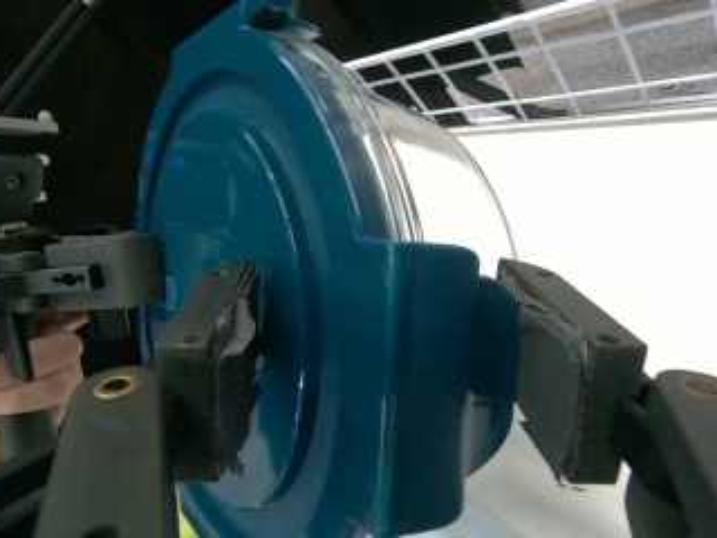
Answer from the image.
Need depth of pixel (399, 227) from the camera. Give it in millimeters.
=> about 81 millimeters
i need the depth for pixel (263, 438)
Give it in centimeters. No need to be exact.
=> about 11 centimeters
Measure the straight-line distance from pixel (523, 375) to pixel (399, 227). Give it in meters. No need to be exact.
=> about 0.03 meters
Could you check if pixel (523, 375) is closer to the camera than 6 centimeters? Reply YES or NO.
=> NO
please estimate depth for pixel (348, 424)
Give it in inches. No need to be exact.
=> about 3 inches
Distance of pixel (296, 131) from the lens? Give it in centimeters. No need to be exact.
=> about 9 centimeters
